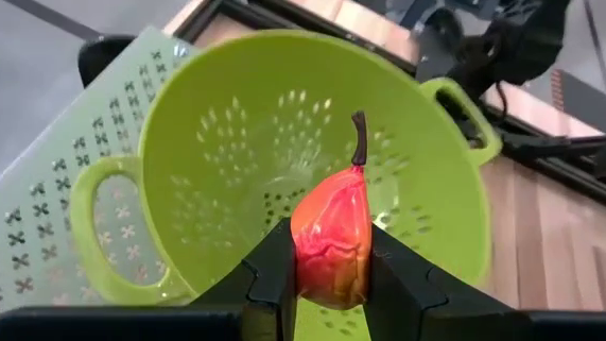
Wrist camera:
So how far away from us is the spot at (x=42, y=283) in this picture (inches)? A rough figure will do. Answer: 6in.
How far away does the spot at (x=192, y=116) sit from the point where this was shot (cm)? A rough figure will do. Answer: 16cm.
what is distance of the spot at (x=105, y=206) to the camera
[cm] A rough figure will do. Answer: 18cm.
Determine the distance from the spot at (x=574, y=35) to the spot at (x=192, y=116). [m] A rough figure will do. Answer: 4.02m.
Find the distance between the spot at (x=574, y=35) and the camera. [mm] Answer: 3117mm.
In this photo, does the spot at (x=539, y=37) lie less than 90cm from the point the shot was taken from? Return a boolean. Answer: True
